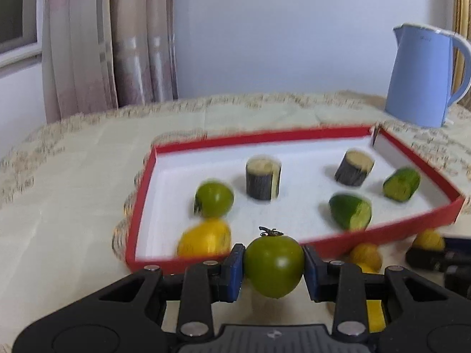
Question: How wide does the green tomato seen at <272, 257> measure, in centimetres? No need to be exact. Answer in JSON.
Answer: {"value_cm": 3}

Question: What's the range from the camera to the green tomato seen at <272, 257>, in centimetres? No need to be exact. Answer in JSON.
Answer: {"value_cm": 13}

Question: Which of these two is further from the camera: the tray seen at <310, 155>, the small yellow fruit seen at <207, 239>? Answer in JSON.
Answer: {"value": "tray"}

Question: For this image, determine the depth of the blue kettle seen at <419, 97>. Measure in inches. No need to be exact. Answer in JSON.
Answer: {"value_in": 20}

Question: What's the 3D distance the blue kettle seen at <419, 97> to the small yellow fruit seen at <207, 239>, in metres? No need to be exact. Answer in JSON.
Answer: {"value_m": 0.54}

